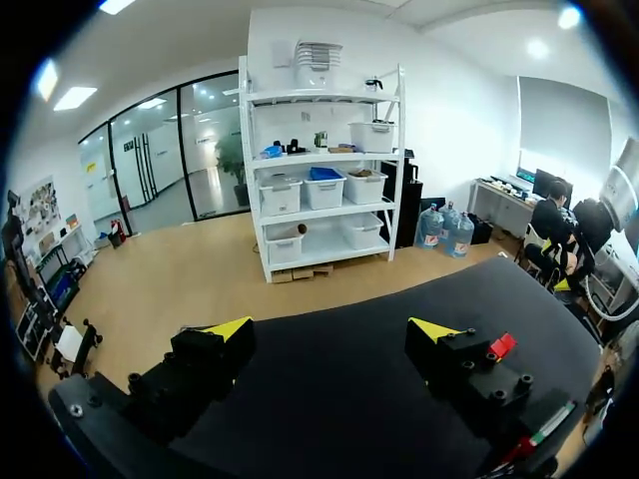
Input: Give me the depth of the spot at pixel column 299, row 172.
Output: 6 feet.
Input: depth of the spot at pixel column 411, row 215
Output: 6 feet.
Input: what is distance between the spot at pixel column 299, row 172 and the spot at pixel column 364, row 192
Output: 2 feet.
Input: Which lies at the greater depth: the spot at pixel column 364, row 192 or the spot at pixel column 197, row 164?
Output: The spot at pixel column 197, row 164.
